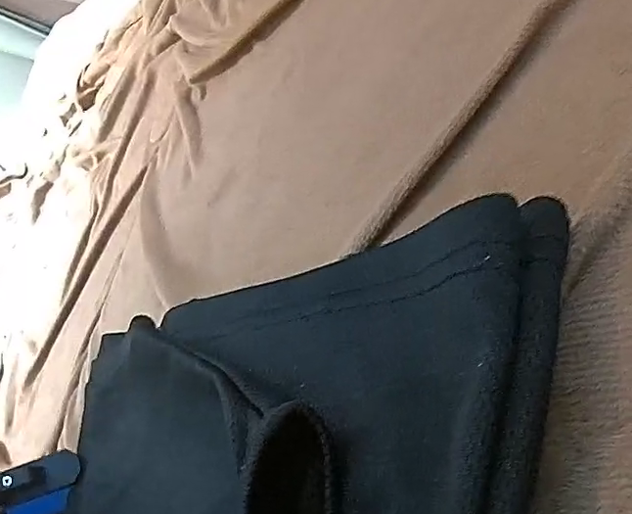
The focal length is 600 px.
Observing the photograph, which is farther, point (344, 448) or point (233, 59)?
point (233, 59)

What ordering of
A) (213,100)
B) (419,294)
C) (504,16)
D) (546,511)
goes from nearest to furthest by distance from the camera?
1. (546,511)
2. (419,294)
3. (504,16)
4. (213,100)

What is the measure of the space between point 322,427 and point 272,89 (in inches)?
9.70

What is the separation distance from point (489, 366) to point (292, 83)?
0.241 m

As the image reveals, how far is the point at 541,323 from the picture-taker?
11.9 cm

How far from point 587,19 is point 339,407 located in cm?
13.7

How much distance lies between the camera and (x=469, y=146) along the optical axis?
0.182 meters

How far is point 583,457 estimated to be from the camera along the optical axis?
0.105 meters

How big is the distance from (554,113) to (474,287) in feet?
0.209

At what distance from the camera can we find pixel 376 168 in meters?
0.216

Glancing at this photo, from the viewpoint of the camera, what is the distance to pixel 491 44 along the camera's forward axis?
0.201 meters

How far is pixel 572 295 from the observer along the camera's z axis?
126mm

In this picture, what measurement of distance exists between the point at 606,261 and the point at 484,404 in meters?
0.042

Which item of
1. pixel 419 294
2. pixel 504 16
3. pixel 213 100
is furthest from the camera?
pixel 213 100

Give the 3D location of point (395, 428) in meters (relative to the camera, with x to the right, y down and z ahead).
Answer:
(0.017, 0.036, 0.126)

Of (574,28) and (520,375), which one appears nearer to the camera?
(520,375)

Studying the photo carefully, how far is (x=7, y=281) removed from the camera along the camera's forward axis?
2.622 feet

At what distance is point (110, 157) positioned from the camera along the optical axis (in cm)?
58.1

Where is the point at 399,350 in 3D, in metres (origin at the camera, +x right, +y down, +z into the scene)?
(0.019, 0.021, 0.138)

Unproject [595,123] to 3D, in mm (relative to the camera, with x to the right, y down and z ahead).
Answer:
(69, -37, 146)

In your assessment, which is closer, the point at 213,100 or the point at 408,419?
the point at 408,419

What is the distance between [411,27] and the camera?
0.828 ft

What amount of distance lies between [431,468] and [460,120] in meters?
0.118
